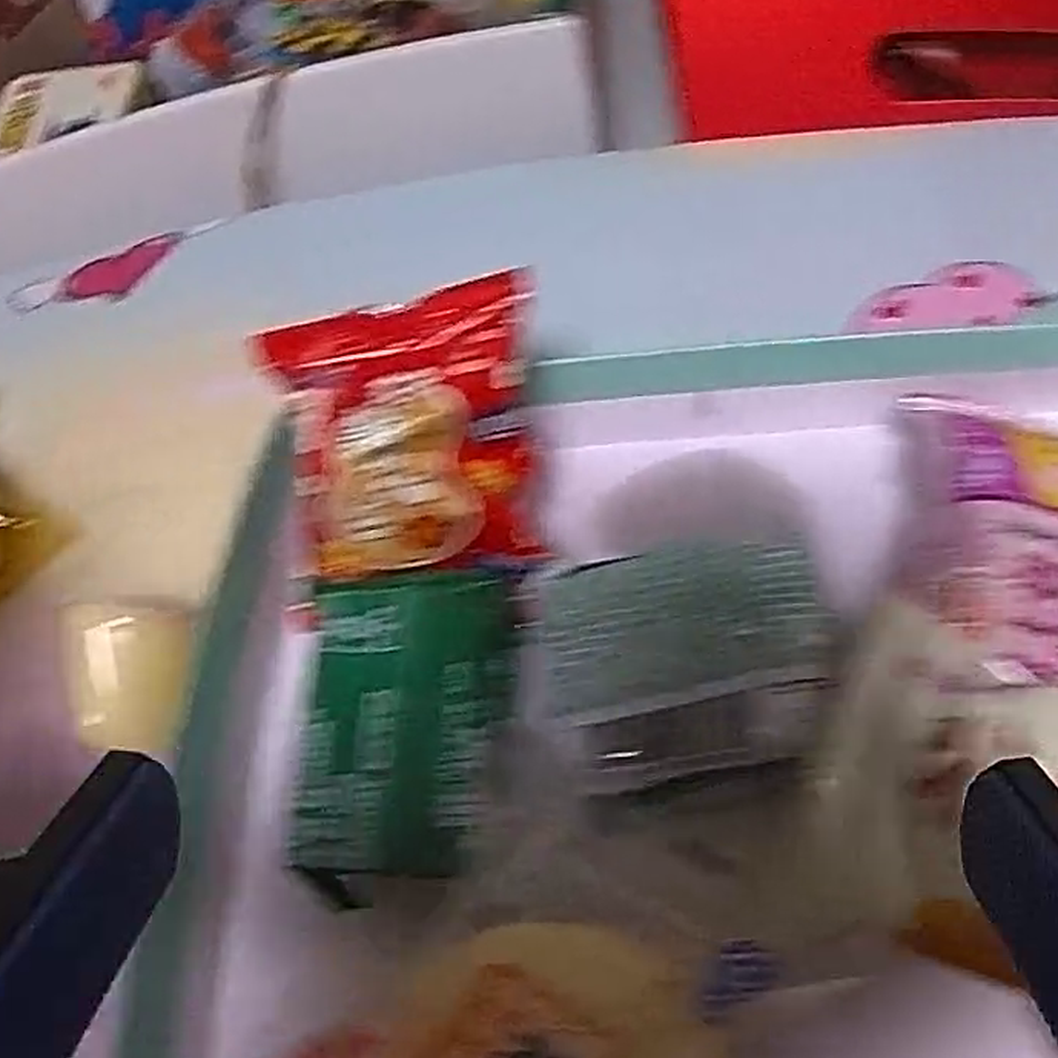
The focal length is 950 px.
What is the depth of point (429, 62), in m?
0.365
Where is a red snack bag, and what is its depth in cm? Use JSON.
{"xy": [404, 401], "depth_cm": 21.4}
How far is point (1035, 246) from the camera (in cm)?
28.4
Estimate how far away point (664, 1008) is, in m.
0.131
